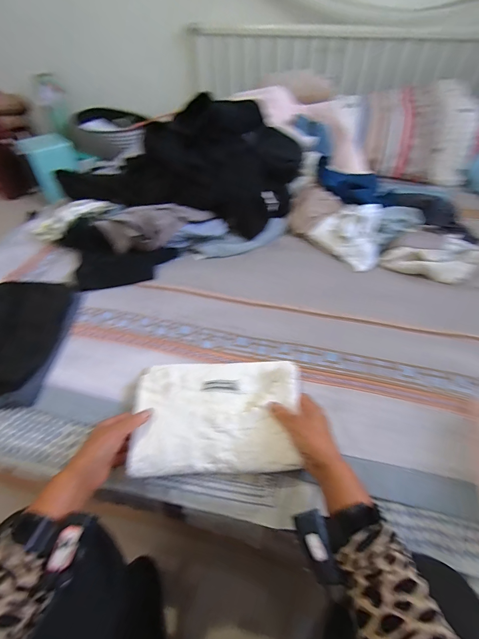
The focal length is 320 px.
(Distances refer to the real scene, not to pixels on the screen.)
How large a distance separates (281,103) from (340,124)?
0.235 meters

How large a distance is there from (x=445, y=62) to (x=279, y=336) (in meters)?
1.721

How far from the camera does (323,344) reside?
667 mm

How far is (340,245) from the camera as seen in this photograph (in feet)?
2.737

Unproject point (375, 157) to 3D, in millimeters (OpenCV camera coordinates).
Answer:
(497, -591, 1155)

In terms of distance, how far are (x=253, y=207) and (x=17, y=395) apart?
0.672 meters

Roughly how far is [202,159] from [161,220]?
0.185 meters

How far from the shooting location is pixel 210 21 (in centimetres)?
162.3

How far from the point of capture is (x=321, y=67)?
1.582 metres

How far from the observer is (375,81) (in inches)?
63.03

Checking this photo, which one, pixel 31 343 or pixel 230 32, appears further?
pixel 230 32

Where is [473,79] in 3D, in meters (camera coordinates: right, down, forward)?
(1.098, -1.126, 1.483)

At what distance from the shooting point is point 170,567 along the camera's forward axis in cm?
101.6

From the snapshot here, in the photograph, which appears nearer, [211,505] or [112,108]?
[211,505]

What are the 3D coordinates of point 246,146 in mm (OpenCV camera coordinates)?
(19, -436, 798)

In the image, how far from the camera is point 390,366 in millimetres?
581

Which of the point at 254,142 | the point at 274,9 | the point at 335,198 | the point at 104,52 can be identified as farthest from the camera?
the point at 104,52

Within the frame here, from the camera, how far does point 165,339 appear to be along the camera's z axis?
63.2 cm

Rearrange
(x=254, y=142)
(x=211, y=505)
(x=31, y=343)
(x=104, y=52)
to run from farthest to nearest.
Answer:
(x=104, y=52)
(x=254, y=142)
(x=31, y=343)
(x=211, y=505)

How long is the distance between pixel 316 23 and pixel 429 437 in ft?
6.225

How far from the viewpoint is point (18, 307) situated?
2.041ft

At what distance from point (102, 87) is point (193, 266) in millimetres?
1833

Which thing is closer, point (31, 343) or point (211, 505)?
point (211, 505)
